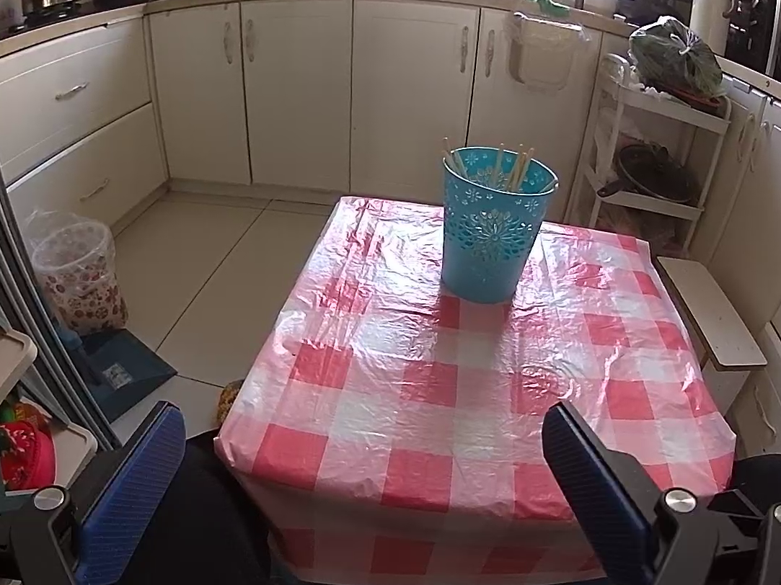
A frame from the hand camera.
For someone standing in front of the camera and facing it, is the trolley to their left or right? left
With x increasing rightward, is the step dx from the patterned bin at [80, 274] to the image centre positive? yes
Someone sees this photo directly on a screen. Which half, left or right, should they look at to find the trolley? right
